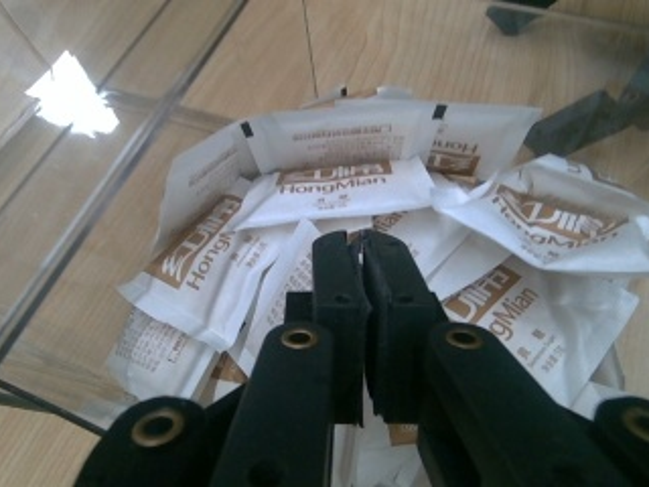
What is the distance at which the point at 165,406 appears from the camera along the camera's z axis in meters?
0.06

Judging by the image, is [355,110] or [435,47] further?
[435,47]

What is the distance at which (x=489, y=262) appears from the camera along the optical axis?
0.429 ft

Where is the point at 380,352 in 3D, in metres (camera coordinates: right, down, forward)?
(0.010, 0.020, 0.080)

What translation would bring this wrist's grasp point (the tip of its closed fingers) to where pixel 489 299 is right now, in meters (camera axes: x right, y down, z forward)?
(0.042, 0.009, 0.017)

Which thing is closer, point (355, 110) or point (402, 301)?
point (402, 301)

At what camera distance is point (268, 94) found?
10.14 inches

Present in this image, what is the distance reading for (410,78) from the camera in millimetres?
252

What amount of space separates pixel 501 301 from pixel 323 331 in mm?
77

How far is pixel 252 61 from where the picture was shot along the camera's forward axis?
0.890 feet

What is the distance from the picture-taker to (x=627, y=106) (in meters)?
0.18

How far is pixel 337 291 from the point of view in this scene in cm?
8.3

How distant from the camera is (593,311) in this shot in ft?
0.42

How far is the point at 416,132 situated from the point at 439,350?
106 mm

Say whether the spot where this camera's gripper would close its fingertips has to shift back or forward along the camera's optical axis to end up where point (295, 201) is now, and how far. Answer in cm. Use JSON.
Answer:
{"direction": "forward", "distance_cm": 3.5}

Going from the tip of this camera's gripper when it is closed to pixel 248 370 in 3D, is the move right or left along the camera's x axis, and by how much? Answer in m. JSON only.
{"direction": "left", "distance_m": 0.028}

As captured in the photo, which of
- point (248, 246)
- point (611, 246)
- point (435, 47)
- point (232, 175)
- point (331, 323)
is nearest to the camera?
point (331, 323)

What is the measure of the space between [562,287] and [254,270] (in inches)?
3.69

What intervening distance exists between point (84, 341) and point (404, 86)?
0.21 metres

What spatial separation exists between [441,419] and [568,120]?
166 millimetres

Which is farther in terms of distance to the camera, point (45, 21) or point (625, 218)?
point (45, 21)

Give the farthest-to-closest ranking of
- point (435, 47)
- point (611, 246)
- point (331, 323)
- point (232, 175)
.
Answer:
1. point (435, 47)
2. point (232, 175)
3. point (611, 246)
4. point (331, 323)

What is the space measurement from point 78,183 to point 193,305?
0.482 feet

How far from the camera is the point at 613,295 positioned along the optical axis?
0.13 meters

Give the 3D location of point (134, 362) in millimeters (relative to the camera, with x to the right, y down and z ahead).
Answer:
(-63, 39, 144)

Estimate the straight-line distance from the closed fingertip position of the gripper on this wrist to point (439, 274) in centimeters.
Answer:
3.4

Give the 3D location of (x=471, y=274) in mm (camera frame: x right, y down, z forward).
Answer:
(43, 9, 131)
